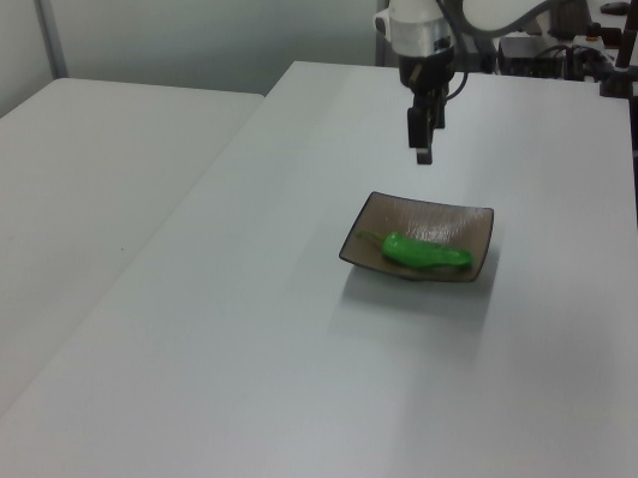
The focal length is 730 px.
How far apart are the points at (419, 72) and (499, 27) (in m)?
0.168
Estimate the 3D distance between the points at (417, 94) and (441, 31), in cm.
9.6
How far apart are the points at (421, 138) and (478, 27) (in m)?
0.225
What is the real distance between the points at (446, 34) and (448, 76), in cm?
6.8
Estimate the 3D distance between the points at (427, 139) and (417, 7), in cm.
18.1
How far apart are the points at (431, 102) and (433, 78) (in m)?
0.042
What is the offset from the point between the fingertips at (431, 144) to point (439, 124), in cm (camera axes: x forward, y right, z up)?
2.1, 1.6, 3.5
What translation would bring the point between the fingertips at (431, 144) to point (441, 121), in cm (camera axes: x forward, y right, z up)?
1.7, 1.9, 3.8
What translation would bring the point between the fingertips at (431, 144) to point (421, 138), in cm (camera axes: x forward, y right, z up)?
-7.0, -3.2, -0.3
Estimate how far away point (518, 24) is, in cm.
83.1
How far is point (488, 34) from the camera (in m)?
0.840
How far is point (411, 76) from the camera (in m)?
0.996
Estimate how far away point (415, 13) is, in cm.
92.6
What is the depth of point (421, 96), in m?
1.010
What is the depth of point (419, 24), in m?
0.931
